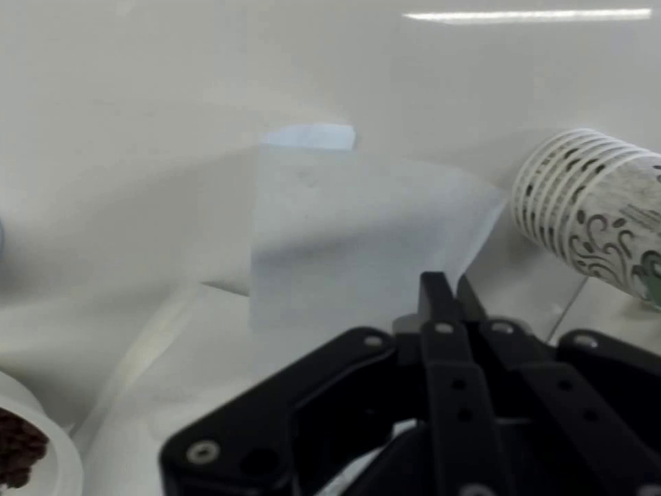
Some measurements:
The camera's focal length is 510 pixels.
Say which is more distant from the camera: the surface at 44,293 or the surface at 646,128. Answer: Farther: the surface at 646,128
Relative to the camera, is the surface at 72,355 nearer than the surface at 196,98? Write 1 for yes and 0 for no. Answer: 0
Find the distance between the surface at 147,229 and the camera. (in millimeters) A rough figure will do. Answer: 289 mm.
Range to the surface at 350,124? (in millimeters) A rough figure will do. Answer: Maybe 298 mm.
How far into the scene is the surface at 141,215, counting from the camera? (in millimeters) A rough figure will do. Answer: Around 284 mm.
The surface at 44,293 to the surface at 646,128, how far? (in millimeters) A rough figure will do. Answer: About 423 mm, straight-line.
